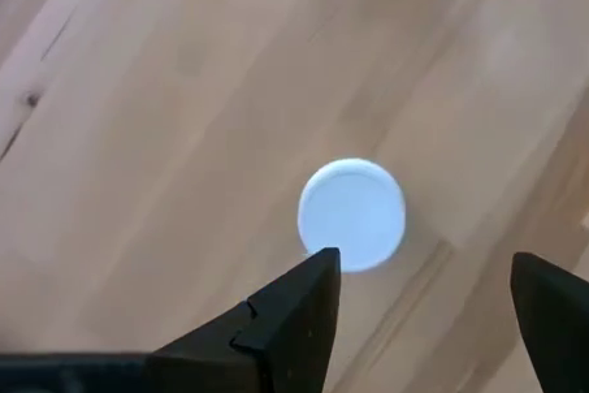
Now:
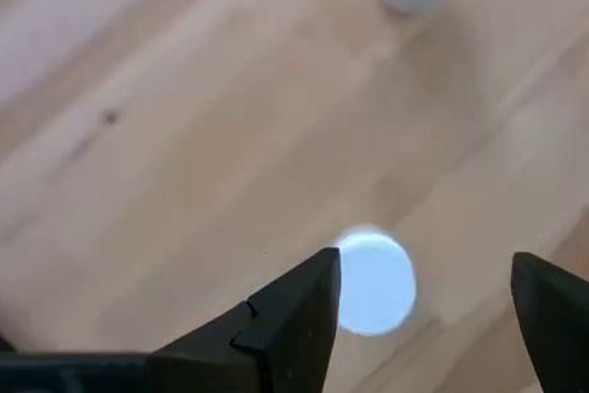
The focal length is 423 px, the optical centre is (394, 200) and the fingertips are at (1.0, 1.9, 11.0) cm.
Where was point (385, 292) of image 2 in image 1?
[372, 225]
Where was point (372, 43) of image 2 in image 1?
out of view
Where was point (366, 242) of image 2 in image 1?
[343, 174]
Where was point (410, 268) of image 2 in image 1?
[399, 194]
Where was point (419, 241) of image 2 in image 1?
[404, 163]
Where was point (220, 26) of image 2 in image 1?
out of view
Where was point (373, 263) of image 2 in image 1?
[356, 196]
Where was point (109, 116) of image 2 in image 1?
[30, 99]
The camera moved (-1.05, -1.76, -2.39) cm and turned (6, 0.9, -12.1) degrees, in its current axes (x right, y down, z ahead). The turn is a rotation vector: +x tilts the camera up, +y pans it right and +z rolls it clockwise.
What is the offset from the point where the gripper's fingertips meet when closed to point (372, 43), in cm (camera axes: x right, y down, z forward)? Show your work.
In image 1: out of view, so can't triangulate
Estimated depth ≈ 23.1 cm
Right of the camera = (x - centre x) × depth / focal length = (372 - 394) × 23.1 / 423 = -1.2 cm
Down from the camera = (y - centre y) × depth / focal length = (43 - 200) × 23.1 / 423 = -8.6 cm
Offset = (right, down, depth) - fingertips = (-1.2, -8.6, 23.1) - (1.0, 1.9, 11.0) = (-2.2, -10.5, 12.1) cm
Between the fingers? no
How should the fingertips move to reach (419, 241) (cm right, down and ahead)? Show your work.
In image 1: (404, 163)
Lens distortion: small
With the camera's turn undone = (404, 163) rotated by (-6, -0.9, 12.1) degrees = (400, 209)
Shift in y = 209 - 241 = -32 px
Pixels from centre = 209 - 200 = 9 px
Depth = (focal length × move down - pixels from centre × move ahead) / shift = (423 × (-1.76) - 9 × (-2.39)) / (-32) = (-744.48 - (-21.51)) / (-32) = -722.97 / (-32) = 22.6 cm
Right of the camera = (x - centre x) × depth / focal length = (419 - 394) × 22.6 / 423 = 1.3 cm
Down from the camera = (y - centre y) × depth / focal length = (241 - 200) × 22.6 / 423 = 2.2 cm
Offset = (right, down, depth) - fingertips = (1.3, 2.2, 22.6) - (1.0, 1.9, 11.0) = (0.3, 0.3, 11.6) cm
Between the fingers? no
